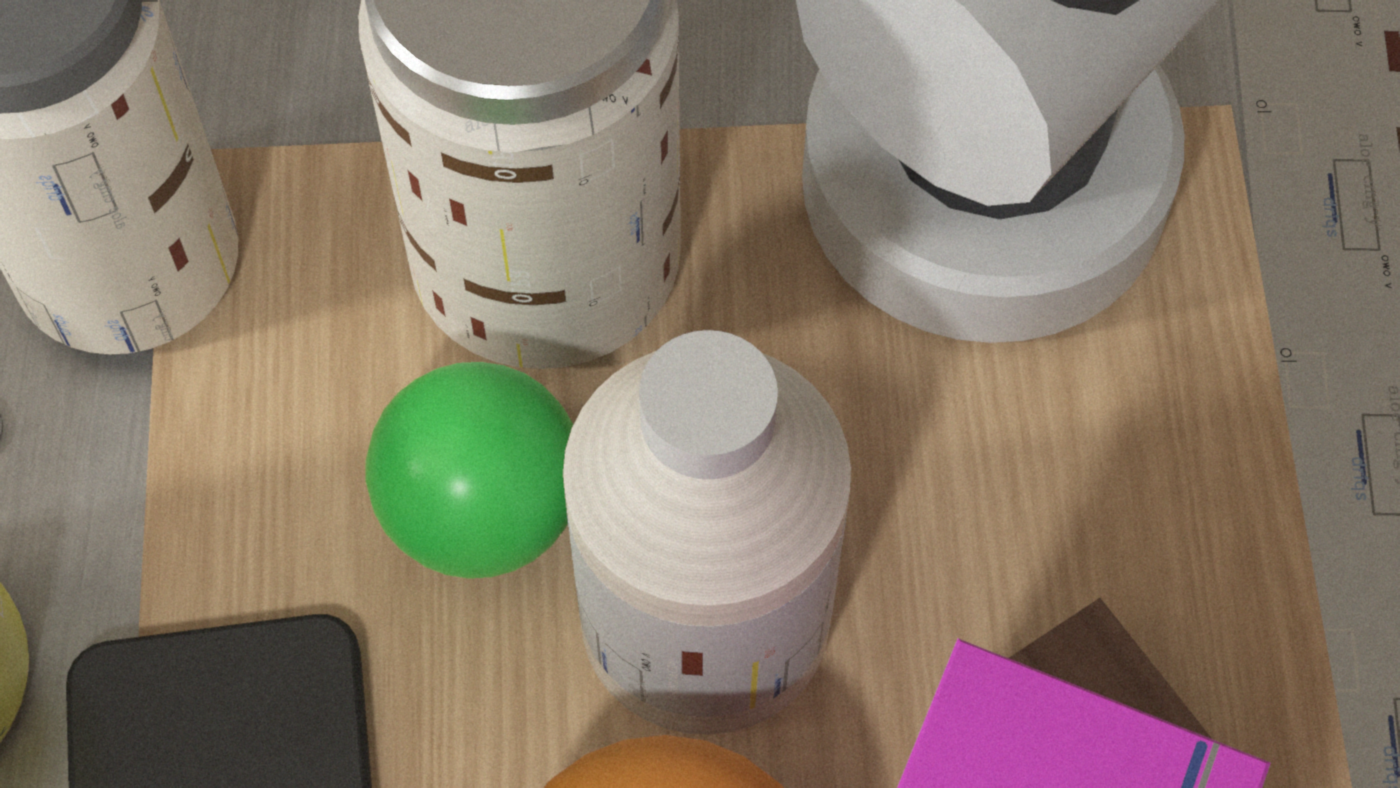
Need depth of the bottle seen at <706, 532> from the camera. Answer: 20.9 inches
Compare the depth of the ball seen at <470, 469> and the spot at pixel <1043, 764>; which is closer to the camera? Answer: The spot at pixel <1043, 764>
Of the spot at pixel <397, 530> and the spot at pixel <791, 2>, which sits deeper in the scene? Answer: The spot at pixel <791, 2>
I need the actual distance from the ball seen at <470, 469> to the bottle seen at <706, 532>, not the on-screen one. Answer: 3.6 inches
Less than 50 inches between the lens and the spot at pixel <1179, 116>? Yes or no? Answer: Yes
